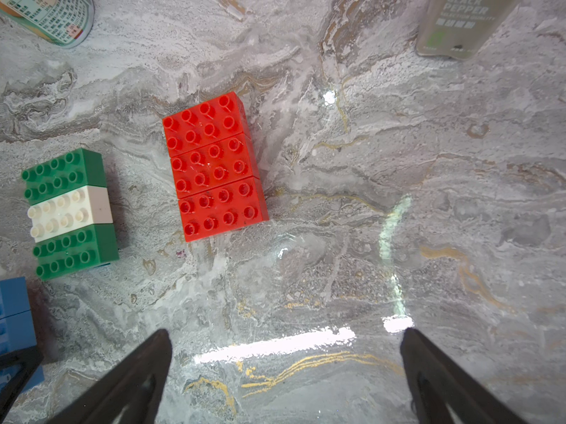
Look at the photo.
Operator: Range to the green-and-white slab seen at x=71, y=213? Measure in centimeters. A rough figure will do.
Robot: 21 centimeters.
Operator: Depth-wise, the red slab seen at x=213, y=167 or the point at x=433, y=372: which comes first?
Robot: The point at x=433, y=372.
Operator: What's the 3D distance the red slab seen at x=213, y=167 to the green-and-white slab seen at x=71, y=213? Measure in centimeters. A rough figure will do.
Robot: 14 centimeters.
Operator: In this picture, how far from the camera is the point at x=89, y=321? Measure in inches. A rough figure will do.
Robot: 10 inches.
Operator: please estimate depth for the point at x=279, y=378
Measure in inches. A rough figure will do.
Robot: 8 inches.
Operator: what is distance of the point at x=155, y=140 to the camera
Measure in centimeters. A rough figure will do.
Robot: 24 centimeters.
